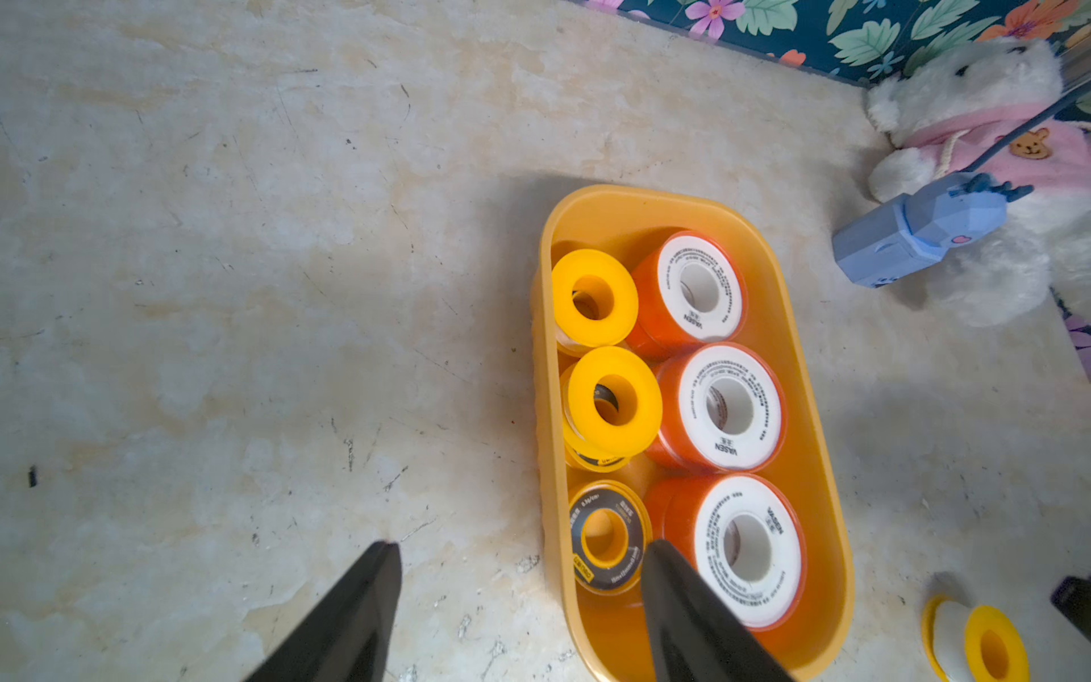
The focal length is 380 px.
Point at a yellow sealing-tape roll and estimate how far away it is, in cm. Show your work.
Position in the image: (592, 280)
Edges: (590, 248), (600, 346)
Span in pixels = sqrt((600 - 590)^2 + (346 - 248)^2) = 99 px
Physical span ≈ 5.6 cm
Distance = focal length * physical span / span in pixels = 380 * 5.6 / 99 = 21.5 cm
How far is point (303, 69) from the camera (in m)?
0.272
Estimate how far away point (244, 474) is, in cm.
19.8
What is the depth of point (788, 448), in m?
0.229
